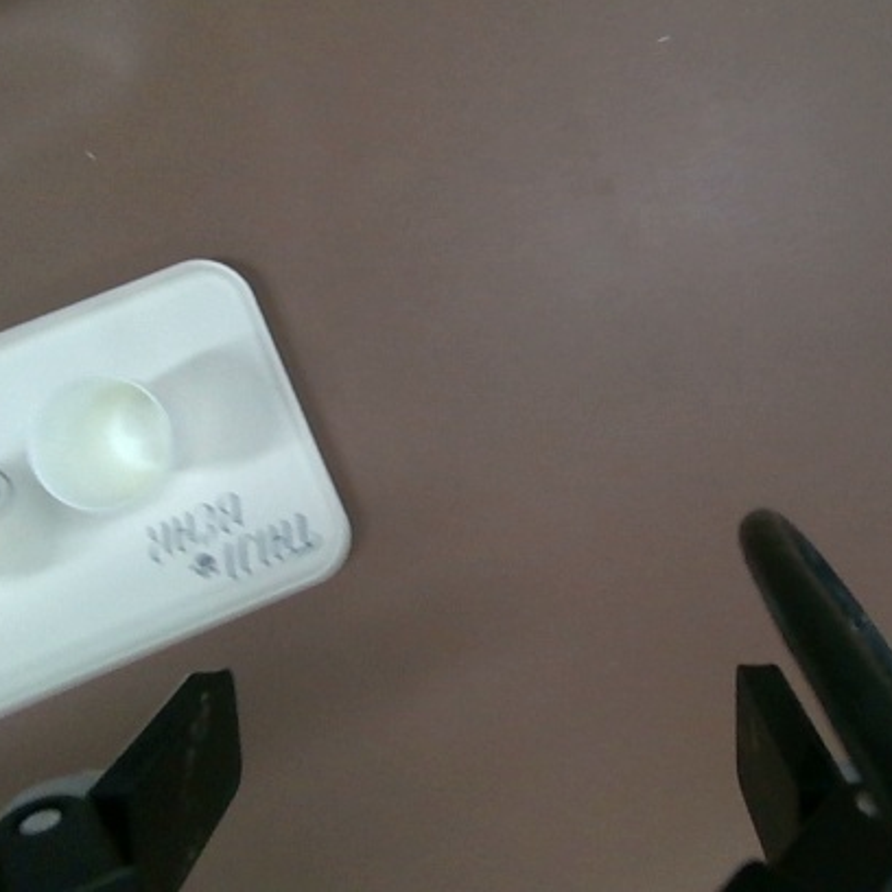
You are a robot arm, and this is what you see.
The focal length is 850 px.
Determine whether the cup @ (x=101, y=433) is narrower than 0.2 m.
yes
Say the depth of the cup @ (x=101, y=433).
0.545 m from the camera.
